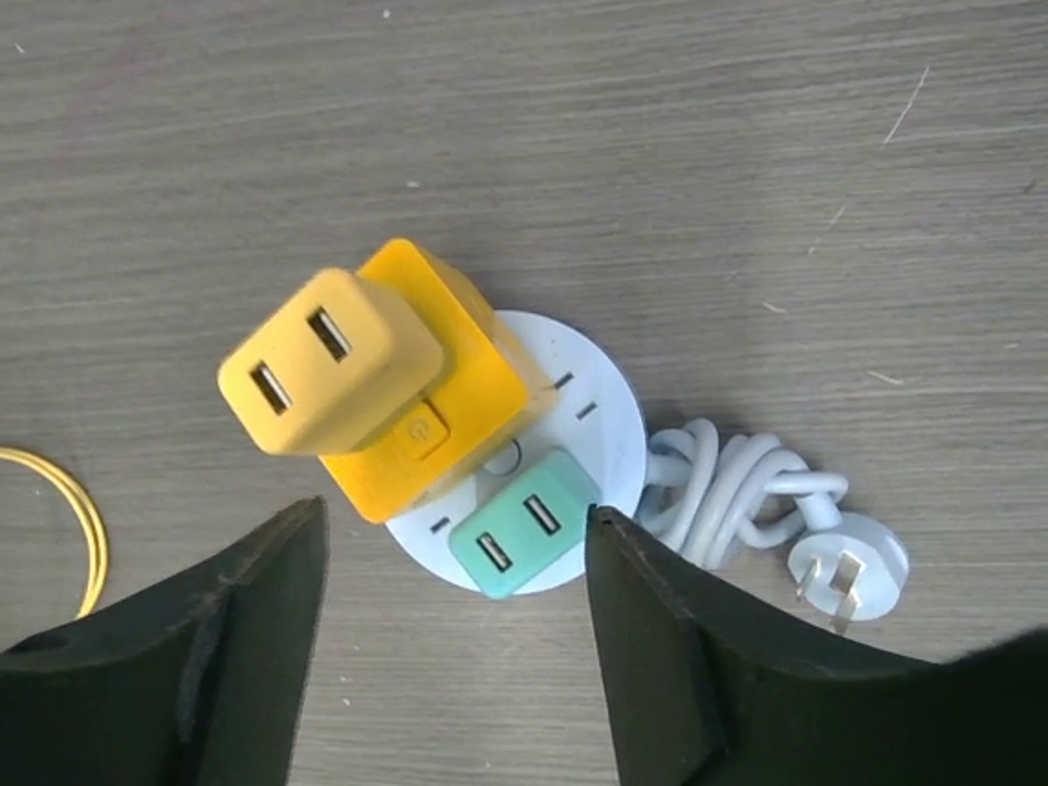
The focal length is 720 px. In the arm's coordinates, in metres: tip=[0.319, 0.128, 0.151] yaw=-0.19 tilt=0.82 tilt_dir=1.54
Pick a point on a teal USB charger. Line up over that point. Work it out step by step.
Teal USB charger: pixel (532, 521)
Spot straight below the gripper: (487, 485)
Gap right in the image ≈ 0.013 m
Gap up in the image ≈ -0.010 m
Image right, in the arm's axes = (cos(yaw), sin(yaw)) = (cos(-0.19), sin(-0.19)) = (0.982, -0.189)
Image up, in the arm's axes = (-sin(yaw), cos(yaw)) = (0.189, 0.982)
Move = gap right × image right + gap up × image up = 0.013 × (0.982, -0.189) + (-0.010) × (0.189, 0.982) = (0.011, -0.012) m
Goal = tip + move = (0.319, 0.128) + (0.011, -0.012) = (0.330, 0.116) m
Length of the move = √(0.011² + (-0.012)²) = 0.016 m
Lined up before the move (within 0.02 m)? 0.016 < 0.02, so yes
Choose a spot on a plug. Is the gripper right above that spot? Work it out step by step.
Plug: pixel (851, 567)
Spot straight below the gripper: (487, 485)
Gap right in the image ≈ 0.118 m
Gap up in the image ≈ -0.031 m
Image right, in the arm's axes = (cos(yaw), sin(yaw)) = (cos(-0.19), sin(-0.19)) = (0.982, -0.189)
Image up, in the arm's axes = (-sin(yaw), cos(yaw)) = (0.189, 0.982)
Move = gap right × image right + gap up × image up = 0.118 × (0.982, -0.189) + (-0.031) × (0.189, 0.982) = (0.110, -0.053) m
Goal = tip + move = (0.319, 0.128) + (0.110, -0.053) = (0.429, 0.075) m
Length of the move = √(0.110² + (-0.053)²) = 0.122 m
Lined up (within 0.02 m)? 0.122 ≥ 0.02, so no
